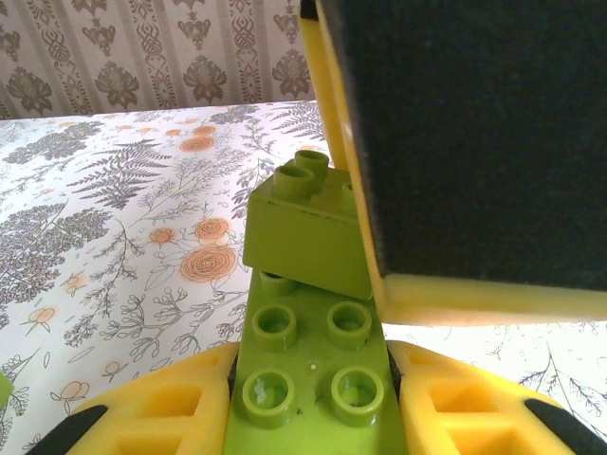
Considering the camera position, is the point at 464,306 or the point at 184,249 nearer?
the point at 464,306

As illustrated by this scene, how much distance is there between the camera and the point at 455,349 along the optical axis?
0.641 feet

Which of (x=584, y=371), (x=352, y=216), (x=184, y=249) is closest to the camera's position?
(x=352, y=216)

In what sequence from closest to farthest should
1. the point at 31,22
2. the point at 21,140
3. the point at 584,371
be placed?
the point at 584,371, the point at 21,140, the point at 31,22

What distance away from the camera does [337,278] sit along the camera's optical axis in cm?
8.4

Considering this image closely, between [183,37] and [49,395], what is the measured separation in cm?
51.7

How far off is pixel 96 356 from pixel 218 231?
121mm

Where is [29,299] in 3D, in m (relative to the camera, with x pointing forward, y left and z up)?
(0.242, 0.183, -0.047)

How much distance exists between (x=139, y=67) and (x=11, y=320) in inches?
18.33

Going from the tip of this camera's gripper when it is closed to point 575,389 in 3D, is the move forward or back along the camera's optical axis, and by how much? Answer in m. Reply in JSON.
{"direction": "forward", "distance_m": 0.081}

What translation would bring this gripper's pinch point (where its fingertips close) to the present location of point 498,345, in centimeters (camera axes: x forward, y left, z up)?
(10.2, -10.1, -2.8)

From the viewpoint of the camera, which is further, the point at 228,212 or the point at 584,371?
the point at 228,212

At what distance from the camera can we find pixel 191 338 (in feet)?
0.688

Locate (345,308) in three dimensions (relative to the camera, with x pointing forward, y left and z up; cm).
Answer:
(8.2, -0.9, -1.8)

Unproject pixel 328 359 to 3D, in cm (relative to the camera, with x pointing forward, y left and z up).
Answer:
(7.5, -0.4, -2.7)

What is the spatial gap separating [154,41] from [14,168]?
0.273 m

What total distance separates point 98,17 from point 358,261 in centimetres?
62.5

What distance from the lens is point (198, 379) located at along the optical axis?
72 millimetres

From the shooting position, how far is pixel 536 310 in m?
0.046

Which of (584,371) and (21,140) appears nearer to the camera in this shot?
(584,371)

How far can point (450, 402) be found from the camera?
2.77 inches

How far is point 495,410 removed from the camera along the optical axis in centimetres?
6.2

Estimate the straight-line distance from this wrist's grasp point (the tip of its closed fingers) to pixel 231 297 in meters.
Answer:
0.149

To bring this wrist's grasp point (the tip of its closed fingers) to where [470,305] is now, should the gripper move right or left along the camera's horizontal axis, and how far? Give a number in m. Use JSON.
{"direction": "right", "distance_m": 0.019}

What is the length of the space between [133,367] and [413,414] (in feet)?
0.591

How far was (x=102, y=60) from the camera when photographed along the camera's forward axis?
22.08 inches

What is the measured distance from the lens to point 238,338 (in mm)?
208
